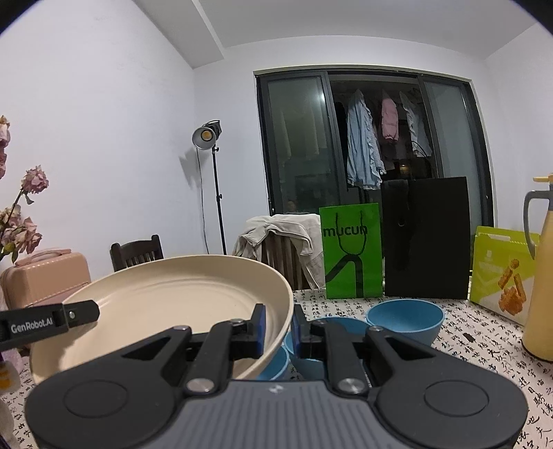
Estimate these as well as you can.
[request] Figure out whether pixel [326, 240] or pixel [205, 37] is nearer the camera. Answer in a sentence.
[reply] Pixel [326, 240] is in front.
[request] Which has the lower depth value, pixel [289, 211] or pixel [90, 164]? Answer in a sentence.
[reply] I'd say pixel [90, 164].
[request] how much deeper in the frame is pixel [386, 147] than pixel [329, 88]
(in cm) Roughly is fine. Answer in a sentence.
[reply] That's about 65cm.
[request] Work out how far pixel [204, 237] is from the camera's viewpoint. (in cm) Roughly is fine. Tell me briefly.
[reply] Around 224cm.
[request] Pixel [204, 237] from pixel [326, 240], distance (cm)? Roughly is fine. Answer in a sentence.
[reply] It comes to 169cm.
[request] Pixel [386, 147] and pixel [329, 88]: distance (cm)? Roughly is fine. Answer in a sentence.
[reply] It's about 108cm.
